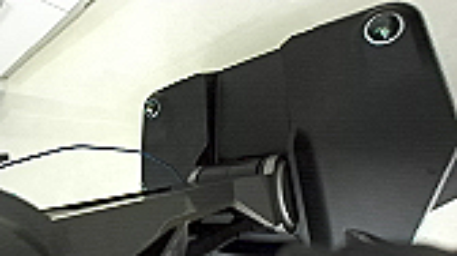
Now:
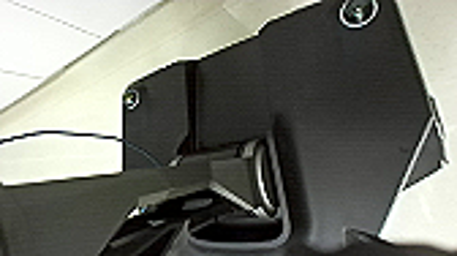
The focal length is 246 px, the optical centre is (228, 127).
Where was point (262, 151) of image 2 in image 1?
[283, 166]
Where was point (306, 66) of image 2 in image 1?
[328, 83]
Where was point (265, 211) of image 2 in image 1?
[284, 227]
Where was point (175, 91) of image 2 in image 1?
[196, 103]
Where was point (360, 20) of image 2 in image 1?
[386, 36]
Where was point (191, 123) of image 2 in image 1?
[211, 136]
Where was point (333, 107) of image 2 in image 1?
[356, 126]
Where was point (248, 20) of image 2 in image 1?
[269, 31]
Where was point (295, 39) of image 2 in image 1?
[317, 55]
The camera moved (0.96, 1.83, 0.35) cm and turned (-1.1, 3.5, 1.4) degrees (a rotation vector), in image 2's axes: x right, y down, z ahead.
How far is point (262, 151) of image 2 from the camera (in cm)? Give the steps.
In image 1: (283, 166)
Lens distortion: small
Corrected for the turn = (283, 166) rotated by (1.1, -3.5, -1.4) degrees = (268, 160)
Parallax in y = 160 - 151 = 9 px, too small to triangulate
Depth ≈ 38.2 cm
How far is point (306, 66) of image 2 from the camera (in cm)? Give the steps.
In image 1: (328, 83)
Lens distortion: small
Corrected for the turn = (328, 83) rotated by (1.1, -3.5, -1.4) degrees = (310, 77)
Parallax in y = 77 - 66 = 11 px
Pixels from centre = 77 - 127 = -50 px
Depth = (focal length × move down - pixels from centre × move ahead) / parallax = (246 × 1.83 - (-50) × 0.35) / 11 = (450.18 - (-17.5)) / 11 = 467.68 / 11 = 42.5 cm
